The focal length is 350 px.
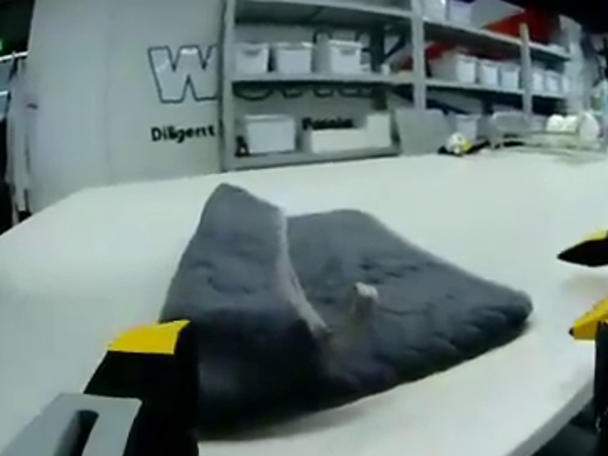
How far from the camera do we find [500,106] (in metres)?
3.478

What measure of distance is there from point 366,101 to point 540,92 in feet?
6.180

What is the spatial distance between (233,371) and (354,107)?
3.231 metres

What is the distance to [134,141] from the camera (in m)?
2.574

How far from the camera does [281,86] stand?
2.853 meters

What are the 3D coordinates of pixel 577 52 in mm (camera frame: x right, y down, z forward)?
(3530, -2277, 3203)

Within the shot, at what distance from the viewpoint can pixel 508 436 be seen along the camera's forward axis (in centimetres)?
11.9

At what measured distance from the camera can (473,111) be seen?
3.488 m

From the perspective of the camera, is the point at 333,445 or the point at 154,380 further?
the point at 333,445

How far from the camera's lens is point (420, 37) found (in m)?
2.384

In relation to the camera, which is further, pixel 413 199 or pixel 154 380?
pixel 413 199

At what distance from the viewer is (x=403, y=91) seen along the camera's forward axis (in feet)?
10.266

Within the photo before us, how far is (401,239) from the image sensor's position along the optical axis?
1.230 feet

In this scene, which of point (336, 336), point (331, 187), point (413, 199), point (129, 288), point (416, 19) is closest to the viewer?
point (336, 336)

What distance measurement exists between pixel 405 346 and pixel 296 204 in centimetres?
47.1

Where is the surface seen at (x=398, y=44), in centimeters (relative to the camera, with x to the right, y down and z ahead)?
(87.8, -182.1, 308.1)

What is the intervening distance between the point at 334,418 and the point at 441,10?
327.0 centimetres

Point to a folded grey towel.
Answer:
[339, 316]
